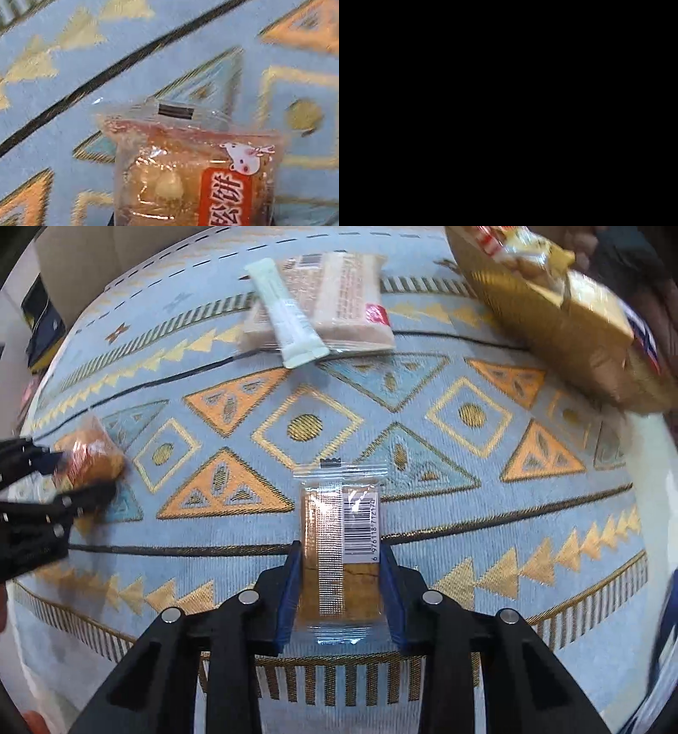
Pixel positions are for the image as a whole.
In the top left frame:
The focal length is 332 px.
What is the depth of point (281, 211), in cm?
13.5
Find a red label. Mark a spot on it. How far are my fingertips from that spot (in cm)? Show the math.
Where the fingertips would meet: pixel (189, 218), depth ≈ 13.1 cm
Red label: pixel (223, 218), depth ≈ 10.1 cm
Ahead = object depth - fingertip depth = 10.1 - 13.1 = -3.0 cm
Right of the fingertips ≈ 1.1 cm
Down from the fingertips ≈ -0.7 cm
Distance = √(ahead² + right² + down²) = √((-3.0)² + 1.1² + (-0.7)²) = 3.3 cm
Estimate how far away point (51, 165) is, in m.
0.142
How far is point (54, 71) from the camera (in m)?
0.156
